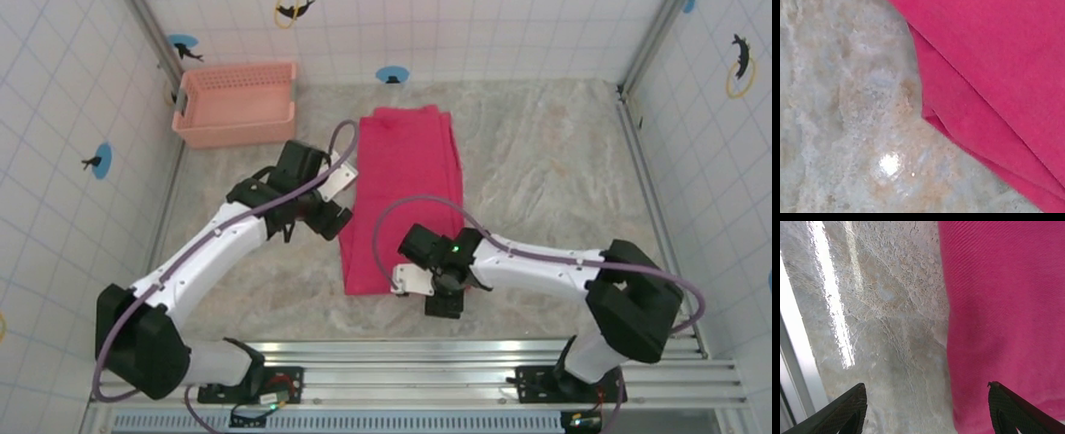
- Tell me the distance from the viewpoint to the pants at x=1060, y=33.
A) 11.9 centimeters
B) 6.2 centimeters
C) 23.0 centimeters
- C) 23.0 centimeters
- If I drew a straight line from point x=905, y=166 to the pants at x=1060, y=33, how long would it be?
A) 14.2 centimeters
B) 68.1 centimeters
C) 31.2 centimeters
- A) 14.2 centimeters
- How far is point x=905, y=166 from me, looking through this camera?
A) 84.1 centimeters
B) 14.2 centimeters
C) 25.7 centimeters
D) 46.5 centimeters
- C) 25.7 centimeters
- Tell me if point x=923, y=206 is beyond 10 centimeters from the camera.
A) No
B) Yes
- B) Yes
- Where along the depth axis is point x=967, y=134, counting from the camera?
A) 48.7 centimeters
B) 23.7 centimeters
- B) 23.7 centimeters
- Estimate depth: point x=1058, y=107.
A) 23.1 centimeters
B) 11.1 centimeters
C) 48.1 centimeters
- A) 23.1 centimeters
